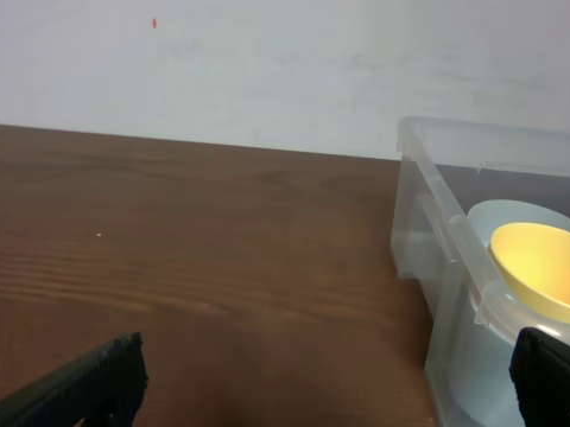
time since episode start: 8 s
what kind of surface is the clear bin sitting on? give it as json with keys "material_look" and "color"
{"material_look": "wood", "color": "dark brown"}
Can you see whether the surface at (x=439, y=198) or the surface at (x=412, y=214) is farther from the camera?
The surface at (x=412, y=214)
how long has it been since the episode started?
it's been 8 seconds since the episode started.
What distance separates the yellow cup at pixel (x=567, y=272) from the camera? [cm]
21.4 cm
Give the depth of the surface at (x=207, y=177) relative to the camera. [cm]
52.9 cm
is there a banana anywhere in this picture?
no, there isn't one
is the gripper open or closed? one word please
open
